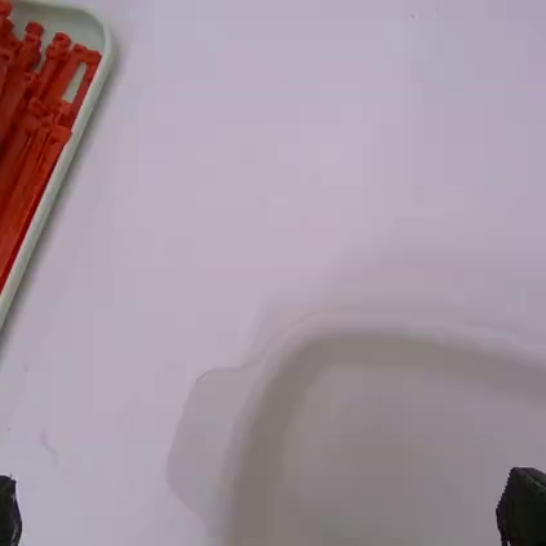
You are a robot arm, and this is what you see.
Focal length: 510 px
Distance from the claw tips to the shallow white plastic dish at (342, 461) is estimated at 15 cm.
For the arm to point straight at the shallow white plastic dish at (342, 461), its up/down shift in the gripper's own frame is 9 cm down.
